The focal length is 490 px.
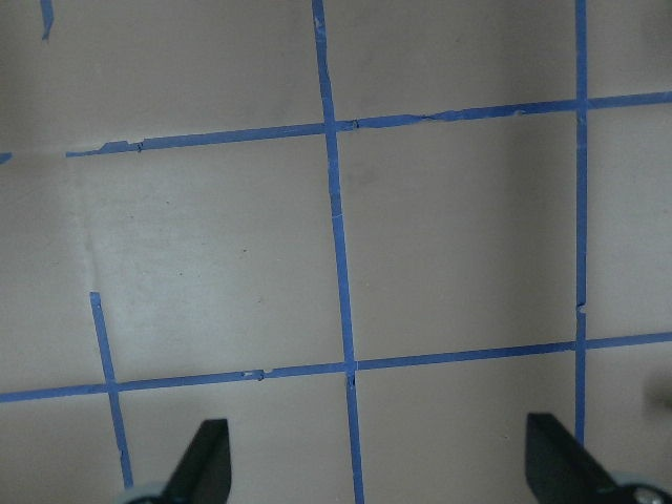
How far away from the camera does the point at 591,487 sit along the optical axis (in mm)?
109

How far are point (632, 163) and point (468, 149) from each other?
0.528 ft

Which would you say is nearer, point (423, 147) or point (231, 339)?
point (423, 147)

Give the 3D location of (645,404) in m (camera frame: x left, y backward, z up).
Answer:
(-0.328, -0.520, -0.164)

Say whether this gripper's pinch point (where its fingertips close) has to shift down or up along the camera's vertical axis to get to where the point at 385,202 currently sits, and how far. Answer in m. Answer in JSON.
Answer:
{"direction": "up", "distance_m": 0.106}

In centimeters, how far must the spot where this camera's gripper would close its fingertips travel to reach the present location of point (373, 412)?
37.5

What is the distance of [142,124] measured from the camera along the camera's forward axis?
459 millimetres

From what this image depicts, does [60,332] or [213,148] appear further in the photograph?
[60,332]

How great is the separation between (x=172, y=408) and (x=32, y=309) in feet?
0.569

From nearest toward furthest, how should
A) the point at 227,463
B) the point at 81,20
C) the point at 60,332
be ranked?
the point at 227,463 → the point at 81,20 → the point at 60,332

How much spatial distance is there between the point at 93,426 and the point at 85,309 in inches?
5.10

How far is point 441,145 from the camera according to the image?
46.7 cm

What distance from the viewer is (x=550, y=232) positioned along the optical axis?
0.484m

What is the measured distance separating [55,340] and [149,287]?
115 mm

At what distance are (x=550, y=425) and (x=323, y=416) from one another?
1.345 feet

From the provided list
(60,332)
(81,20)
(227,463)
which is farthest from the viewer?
(60,332)

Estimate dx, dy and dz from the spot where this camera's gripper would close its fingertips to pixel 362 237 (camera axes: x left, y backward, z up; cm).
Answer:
(-1.2, -32.2, 7.2)

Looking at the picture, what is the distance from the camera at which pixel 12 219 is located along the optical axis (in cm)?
47.3

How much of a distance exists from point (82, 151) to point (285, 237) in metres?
0.208

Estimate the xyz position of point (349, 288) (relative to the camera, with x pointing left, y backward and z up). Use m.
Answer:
(-0.011, -0.491, -0.036)

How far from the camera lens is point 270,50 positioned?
1.471 ft

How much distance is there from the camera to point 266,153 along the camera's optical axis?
46.6cm

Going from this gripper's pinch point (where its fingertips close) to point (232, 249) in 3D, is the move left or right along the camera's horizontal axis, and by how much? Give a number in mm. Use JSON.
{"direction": "left", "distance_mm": 116}

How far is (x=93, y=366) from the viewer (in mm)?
503

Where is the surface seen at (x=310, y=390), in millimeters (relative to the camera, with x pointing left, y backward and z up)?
(29, -511, -145)

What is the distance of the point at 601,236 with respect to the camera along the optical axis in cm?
48.5
